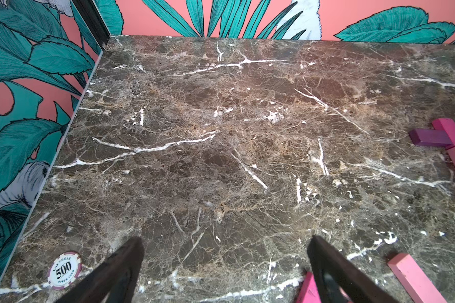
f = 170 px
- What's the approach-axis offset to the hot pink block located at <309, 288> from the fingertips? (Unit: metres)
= 0.057
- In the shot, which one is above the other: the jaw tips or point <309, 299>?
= the jaw tips
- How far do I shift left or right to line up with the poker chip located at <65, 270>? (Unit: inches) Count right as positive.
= -8.4
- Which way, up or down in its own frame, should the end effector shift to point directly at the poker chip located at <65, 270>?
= down
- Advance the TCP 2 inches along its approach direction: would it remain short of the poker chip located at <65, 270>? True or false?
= true
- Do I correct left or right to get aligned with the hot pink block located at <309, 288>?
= right
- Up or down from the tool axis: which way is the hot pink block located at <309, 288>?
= down
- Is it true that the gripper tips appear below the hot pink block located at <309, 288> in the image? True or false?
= false
